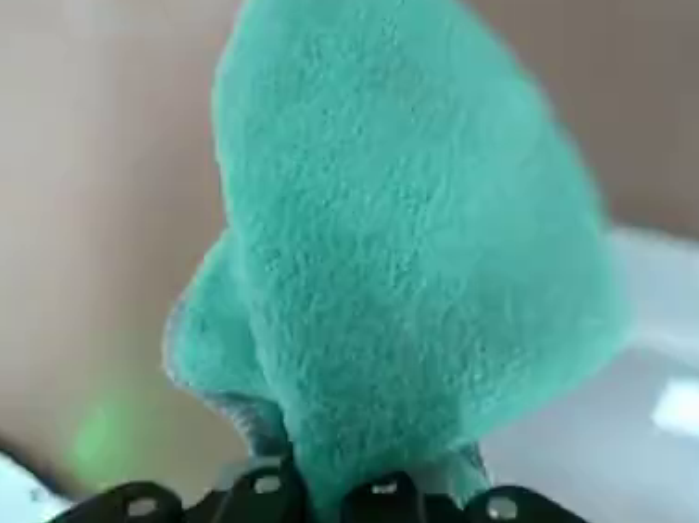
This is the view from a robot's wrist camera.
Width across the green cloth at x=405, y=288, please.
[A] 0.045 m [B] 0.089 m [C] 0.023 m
[B] 0.089 m
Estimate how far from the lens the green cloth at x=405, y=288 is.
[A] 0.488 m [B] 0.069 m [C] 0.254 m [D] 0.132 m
[D] 0.132 m
